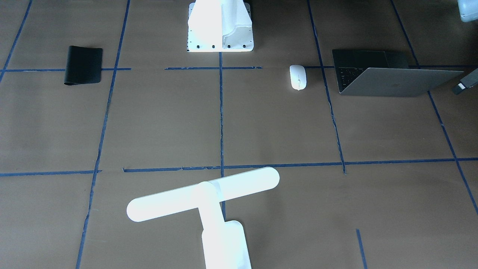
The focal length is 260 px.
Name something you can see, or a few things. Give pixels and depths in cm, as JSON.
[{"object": "white desk lamp", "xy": [224, 244], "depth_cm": 42.0}, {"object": "grey laptop", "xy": [366, 73], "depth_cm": 78.1}, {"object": "black mouse pad", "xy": [83, 65], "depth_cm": 96.8}, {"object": "white computer mouse", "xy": [297, 73], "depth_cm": 97.5}]
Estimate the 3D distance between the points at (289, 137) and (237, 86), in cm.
27.2
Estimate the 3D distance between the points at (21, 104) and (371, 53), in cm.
132.1
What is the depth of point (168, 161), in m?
0.838
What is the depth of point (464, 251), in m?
0.758
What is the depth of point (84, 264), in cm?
70.8
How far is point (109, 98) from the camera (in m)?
0.923
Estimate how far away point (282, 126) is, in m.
0.909
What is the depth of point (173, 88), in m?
0.953
